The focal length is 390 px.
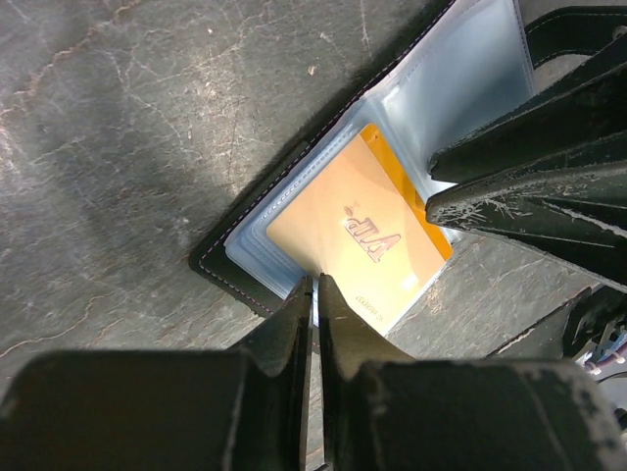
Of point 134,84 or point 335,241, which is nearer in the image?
point 134,84

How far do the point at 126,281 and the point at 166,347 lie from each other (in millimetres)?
32

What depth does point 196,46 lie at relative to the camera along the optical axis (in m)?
0.105

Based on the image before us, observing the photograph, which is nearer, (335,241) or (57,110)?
(57,110)

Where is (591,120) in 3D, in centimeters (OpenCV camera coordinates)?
(9.0, -3.8, 12.6)

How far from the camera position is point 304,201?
0.134 meters

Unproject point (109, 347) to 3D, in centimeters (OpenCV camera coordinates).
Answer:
(-7.1, 3.8, 12.9)

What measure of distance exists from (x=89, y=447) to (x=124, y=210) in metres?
0.097

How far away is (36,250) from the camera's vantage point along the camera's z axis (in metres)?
0.106

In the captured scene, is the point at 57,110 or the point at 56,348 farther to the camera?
the point at 56,348

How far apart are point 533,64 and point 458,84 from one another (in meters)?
0.054

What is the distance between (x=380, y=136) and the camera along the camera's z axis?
13.8cm

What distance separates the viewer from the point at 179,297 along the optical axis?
135 millimetres

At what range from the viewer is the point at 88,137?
10.1 centimetres

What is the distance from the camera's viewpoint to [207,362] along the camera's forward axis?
1.31 inches

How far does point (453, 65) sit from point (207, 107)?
0.302 feet

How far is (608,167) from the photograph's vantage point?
0.105 meters
